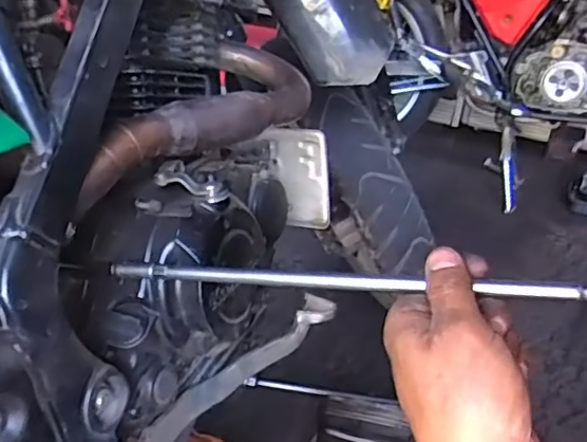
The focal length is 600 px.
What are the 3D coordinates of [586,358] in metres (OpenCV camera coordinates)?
(0.552, 0.260, 1.131)

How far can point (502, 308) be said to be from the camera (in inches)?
12.70

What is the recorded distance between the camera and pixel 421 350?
0.291 metres

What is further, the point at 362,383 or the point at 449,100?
the point at 449,100

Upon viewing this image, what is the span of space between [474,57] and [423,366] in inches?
54.54

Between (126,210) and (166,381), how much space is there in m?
0.127

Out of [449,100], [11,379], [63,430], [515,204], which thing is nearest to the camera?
[11,379]

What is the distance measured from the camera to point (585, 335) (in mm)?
1189

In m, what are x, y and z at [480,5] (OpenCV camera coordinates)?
(0.463, -0.531, 1.474)

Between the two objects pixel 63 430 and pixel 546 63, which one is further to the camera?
pixel 546 63

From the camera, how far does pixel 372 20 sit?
0.658 m

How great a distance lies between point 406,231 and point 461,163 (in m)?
1.162

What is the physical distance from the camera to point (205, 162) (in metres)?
0.504

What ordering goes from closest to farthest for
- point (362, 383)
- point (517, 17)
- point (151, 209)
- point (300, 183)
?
point (151, 209) < point (300, 183) < point (362, 383) < point (517, 17)

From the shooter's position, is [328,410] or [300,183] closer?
[300,183]

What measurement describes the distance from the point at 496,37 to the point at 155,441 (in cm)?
142.6

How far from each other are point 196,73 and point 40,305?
0.308 meters

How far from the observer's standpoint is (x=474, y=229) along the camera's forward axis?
1570 mm

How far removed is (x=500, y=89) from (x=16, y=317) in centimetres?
146.2

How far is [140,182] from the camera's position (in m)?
0.460

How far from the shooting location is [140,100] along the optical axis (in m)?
0.503

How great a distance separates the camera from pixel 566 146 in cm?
194.8

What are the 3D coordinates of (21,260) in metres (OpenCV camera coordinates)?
(-0.140, 0.020, 0.305)
